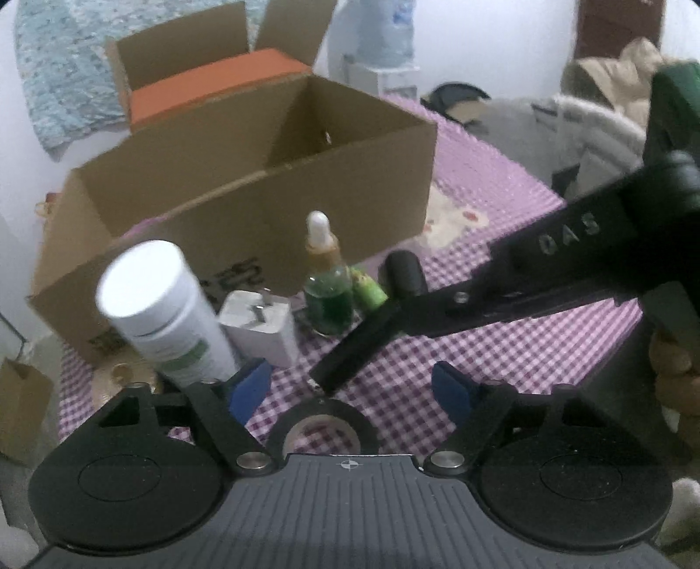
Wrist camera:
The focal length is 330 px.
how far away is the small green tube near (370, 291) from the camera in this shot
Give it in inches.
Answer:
Looks like 9.4 inches.
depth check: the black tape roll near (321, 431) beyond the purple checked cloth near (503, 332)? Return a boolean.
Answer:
False
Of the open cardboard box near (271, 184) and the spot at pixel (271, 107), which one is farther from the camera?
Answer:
I think the spot at pixel (271, 107).
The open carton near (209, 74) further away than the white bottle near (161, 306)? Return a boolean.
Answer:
True
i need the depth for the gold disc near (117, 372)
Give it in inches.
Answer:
Looks like 6.6 inches.
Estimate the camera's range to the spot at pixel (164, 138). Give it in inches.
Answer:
The depth is 11.2 inches.
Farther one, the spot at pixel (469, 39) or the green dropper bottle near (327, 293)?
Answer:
I'd go with the spot at pixel (469, 39).
